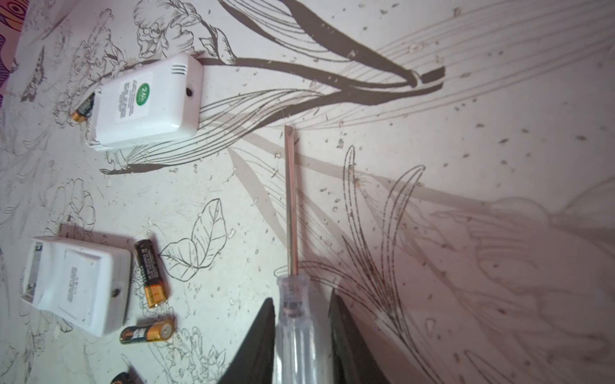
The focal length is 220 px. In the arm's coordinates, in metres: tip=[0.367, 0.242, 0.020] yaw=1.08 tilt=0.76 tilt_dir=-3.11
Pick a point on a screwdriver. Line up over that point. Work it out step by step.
Screwdriver: pixel (292, 332)
Where the gripper would land: (299, 310)
Offset right in the image: about -0.003 m
Offset up in the image: about -0.009 m
Image right, in the arm's axes = (cos(yaw), sin(yaw)) = (cos(1.08), sin(1.08)) = (0.471, 0.882)
Image up, in the arm's axes = (-sin(yaw), cos(yaw)) = (-0.882, 0.471)
Move = offset right * image right + offset up * image up = -0.003 * (0.471, 0.882) + (-0.009) * (-0.882, 0.471) = (0.007, -0.007) m
Target = tip + move = (0.367, 0.242) + (0.007, -0.007) = (0.374, 0.235) m
Distance to move = sqrt(0.007^2 + (-0.007)^2) = 0.010 m
Lined up to begin with (within 0.02 m)? 0.010 < 0.02, so yes
